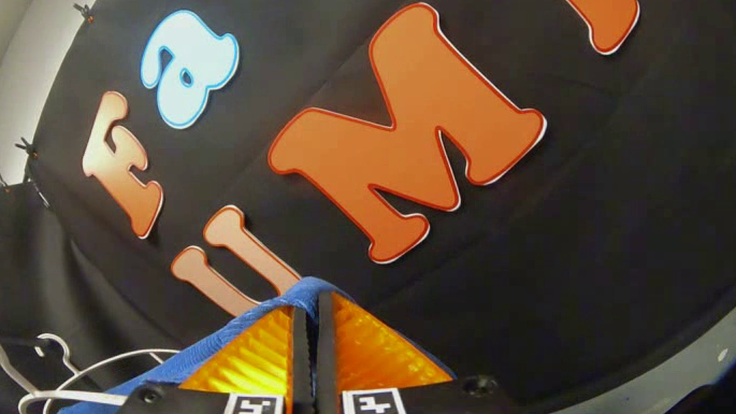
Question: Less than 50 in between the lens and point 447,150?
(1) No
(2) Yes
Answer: 2

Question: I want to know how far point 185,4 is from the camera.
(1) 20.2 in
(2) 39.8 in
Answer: 1

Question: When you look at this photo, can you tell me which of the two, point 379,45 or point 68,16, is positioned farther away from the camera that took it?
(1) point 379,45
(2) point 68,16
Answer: 2

